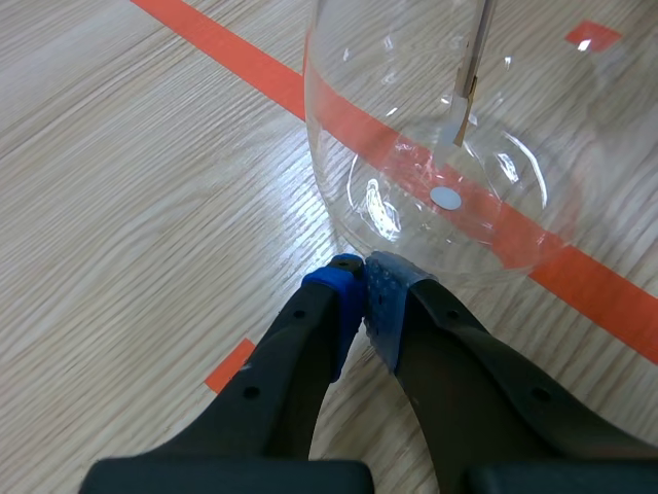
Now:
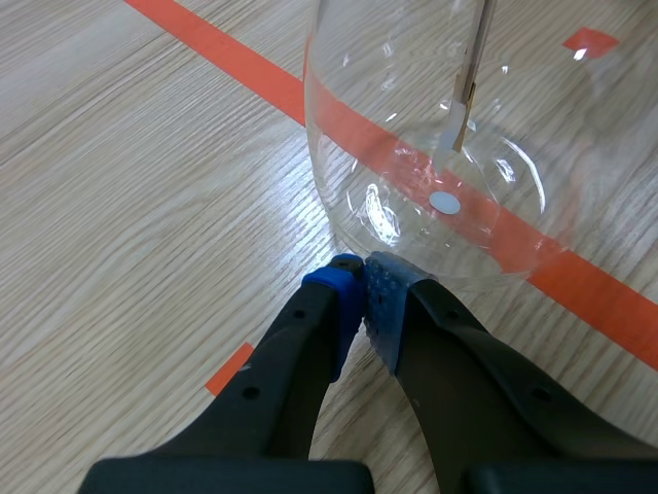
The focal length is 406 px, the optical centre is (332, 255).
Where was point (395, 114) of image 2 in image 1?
[395, 109]
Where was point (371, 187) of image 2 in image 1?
[372, 183]
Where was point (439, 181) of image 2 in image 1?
[440, 176]
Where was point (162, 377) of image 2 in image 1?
[162, 372]
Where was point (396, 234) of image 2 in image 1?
[396, 229]
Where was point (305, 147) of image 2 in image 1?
[305, 142]
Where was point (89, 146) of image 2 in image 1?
[88, 141]
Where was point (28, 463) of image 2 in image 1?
[27, 459]
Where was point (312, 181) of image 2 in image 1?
[312, 176]
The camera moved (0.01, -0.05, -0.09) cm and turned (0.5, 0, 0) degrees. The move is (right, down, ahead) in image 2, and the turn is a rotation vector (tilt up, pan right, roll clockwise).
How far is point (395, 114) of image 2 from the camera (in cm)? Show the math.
In image 1: (395, 109)
Lens distortion: small
Corrected for the turn = (395, 109) rotated by (-0.5, 0, 0) degrees = (395, 113)
Disparity in y = 113 - 114 = -1 px, too small to triangulate
Depth: about 17.9 cm
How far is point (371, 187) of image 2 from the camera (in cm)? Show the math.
In image 1: (372, 183)
Lens distortion: small
Corrected for the turn = (372, 183) rotated by (-0.5, 0, 0) degrees = (372, 187)
Disparity in x = 372 - 371 = 1 px, too small to triangulate
Depth: about 16.3 cm
